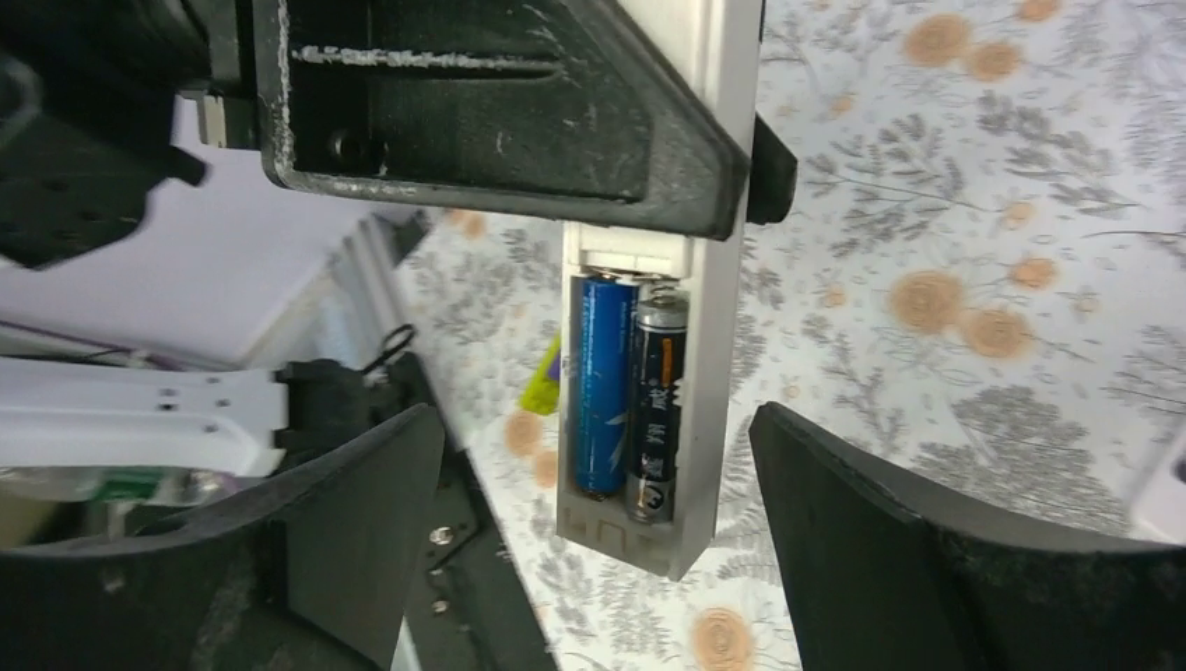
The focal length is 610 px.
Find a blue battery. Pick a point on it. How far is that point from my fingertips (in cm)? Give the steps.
Where the fingertips would meet: pixel (595, 416), depth ≈ 14.9 cm
Blue battery: pixel (607, 297), depth ≈ 11.2 cm
Forward = object depth − fingertip depth = 11.2 − 14.9 = -3.7 cm
Right of the fingertips ≈ 0.2 cm
Down from the fingertips ≈ -2.7 cm
Distance = √(forward² + right² + down²) = √((-3.7)² + 0.2² + (-2.7)²) = 4.6 cm
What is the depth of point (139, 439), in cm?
35.4
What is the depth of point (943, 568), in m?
0.07
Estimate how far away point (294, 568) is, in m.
0.08
